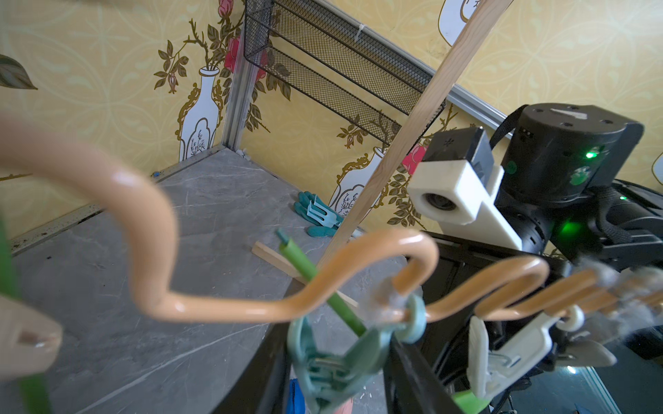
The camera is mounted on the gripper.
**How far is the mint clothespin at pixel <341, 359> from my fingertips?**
About 0.4 in

